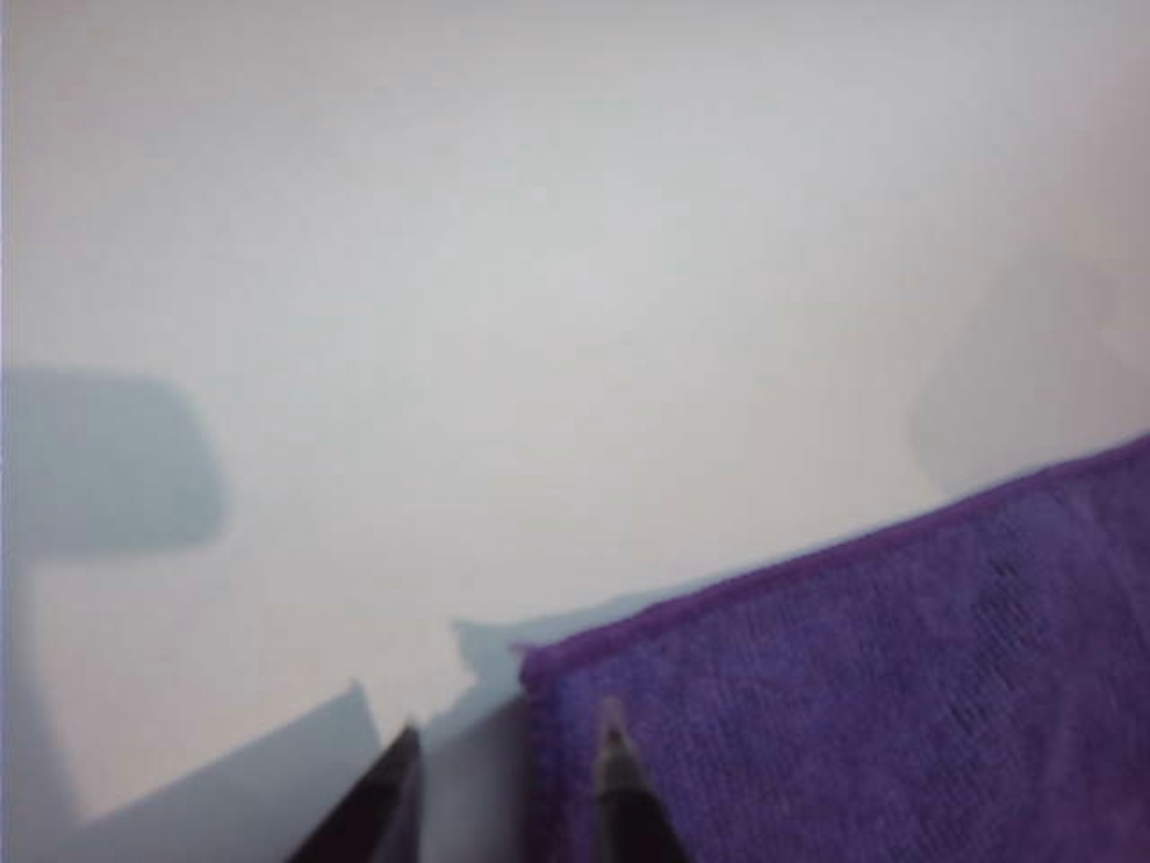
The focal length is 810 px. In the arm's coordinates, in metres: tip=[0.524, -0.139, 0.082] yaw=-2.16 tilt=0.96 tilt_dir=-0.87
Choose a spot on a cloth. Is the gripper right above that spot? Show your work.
Cloth: pixel (920, 691)
Spot straight below the gripper: (450, 763)
Gap right in the picture ≈ 0.092 m
Gap up in the picture ≈ 0.016 m
Picture right, in the arm's axes = (cos(yaw), sin(yaw)) = (cos(-2.16), sin(-2.16)) = (-0.556, -0.831)
Picture up, in the arm's axes = (-sin(yaw), cos(yaw)) = (0.831, -0.556)
Move = gap right · picture right + gap up · picture up = 0.092 · (-0.556, -0.831) + 0.016 · (0.831, -0.556) = (-0.038, -0.085) m
Target = tip + move = (0.524, -0.139) + (-0.038, -0.085) = (0.486, -0.224) m
Distance to move = √((-0.038)² + (-0.085)²) = 0.093 m
Lined up (within 0.02 m)? 0.093 ≥ 0.02, so no
